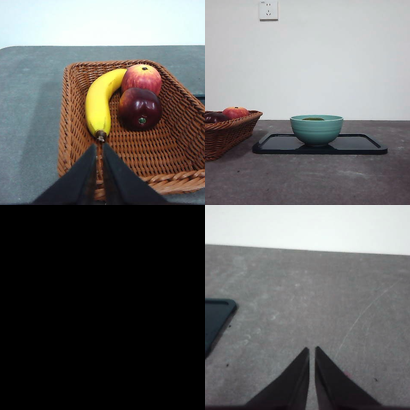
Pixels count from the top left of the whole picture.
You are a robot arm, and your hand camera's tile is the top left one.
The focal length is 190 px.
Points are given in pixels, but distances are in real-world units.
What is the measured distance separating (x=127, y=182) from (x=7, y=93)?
0.391 m

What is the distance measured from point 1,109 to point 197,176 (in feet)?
1.087

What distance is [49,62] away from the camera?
1.841ft

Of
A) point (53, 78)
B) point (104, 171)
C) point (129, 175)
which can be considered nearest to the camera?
point (129, 175)

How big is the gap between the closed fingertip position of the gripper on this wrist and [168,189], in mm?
83

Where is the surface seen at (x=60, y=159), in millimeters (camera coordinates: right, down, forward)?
(-40, 54, 185)

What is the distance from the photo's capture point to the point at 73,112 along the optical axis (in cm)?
26.9

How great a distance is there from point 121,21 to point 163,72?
0.387 metres

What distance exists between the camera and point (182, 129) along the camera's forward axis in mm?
280

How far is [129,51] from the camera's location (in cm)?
66.8

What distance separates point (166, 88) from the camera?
13.67 inches

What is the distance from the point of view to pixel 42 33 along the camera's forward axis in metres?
0.673

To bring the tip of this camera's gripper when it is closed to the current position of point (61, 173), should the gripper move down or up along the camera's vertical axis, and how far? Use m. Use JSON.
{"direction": "down", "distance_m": 0.032}

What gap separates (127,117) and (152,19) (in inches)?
20.85

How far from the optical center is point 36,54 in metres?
0.620

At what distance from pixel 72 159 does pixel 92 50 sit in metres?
0.522

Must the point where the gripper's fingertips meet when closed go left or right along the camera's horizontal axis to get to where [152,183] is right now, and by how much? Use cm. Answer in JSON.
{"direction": "right", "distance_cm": 4.4}

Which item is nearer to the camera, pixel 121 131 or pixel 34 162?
pixel 34 162

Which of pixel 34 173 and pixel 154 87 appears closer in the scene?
pixel 34 173

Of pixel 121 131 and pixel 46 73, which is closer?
pixel 121 131

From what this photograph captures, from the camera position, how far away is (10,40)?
2.213ft

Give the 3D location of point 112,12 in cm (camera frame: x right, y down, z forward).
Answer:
(3.5, -30.4, 66.1)

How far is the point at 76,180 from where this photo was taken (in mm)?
80

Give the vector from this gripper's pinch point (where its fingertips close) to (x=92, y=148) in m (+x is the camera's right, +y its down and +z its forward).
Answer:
(-0.005, -0.003, -0.011)

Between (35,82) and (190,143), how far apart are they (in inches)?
13.75

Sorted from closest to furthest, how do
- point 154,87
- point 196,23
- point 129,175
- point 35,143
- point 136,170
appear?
point 129,175, point 136,170, point 35,143, point 154,87, point 196,23

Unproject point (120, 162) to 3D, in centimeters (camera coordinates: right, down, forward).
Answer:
(0.9, 2.9, 9.5)
